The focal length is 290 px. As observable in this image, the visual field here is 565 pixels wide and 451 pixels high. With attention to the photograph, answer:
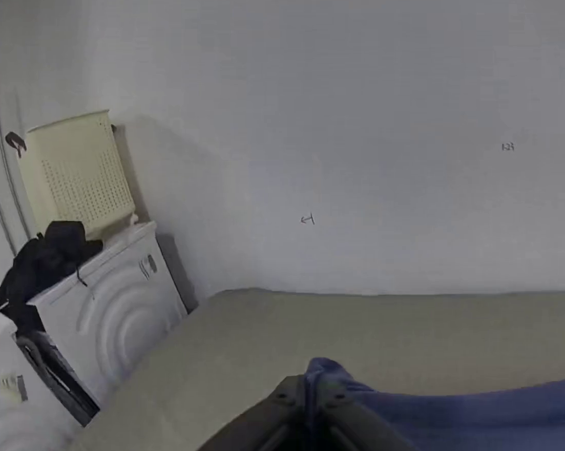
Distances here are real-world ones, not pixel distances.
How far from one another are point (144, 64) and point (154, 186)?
50.7 cm

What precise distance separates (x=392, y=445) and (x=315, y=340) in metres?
0.745

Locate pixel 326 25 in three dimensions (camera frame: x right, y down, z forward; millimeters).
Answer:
(108, -580, 710)

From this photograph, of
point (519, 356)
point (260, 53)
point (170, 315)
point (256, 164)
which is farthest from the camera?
point (170, 315)

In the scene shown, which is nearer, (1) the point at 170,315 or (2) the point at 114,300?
(2) the point at 114,300

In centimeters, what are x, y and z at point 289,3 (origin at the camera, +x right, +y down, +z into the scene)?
(0.3, -66.9, 71.6)

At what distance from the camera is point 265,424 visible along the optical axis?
2.83 inches

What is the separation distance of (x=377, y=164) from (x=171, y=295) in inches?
36.28

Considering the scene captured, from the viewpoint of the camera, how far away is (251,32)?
791mm

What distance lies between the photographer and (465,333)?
628mm

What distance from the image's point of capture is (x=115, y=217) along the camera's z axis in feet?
3.393

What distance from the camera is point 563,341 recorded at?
46.3 centimetres

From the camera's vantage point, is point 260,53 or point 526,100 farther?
point 260,53

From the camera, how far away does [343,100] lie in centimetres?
77.9

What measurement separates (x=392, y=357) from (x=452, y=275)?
15.10 inches

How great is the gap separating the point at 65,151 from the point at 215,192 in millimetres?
590

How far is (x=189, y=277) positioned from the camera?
1.283 metres

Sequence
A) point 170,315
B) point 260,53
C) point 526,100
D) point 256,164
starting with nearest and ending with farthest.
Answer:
point 526,100, point 260,53, point 256,164, point 170,315

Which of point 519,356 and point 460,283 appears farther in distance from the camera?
point 460,283

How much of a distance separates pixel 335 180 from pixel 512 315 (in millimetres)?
674

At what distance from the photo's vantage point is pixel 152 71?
966 mm

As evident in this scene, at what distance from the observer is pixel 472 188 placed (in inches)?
28.27

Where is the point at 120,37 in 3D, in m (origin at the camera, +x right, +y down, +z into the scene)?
(-0.695, -0.806, 0.953)
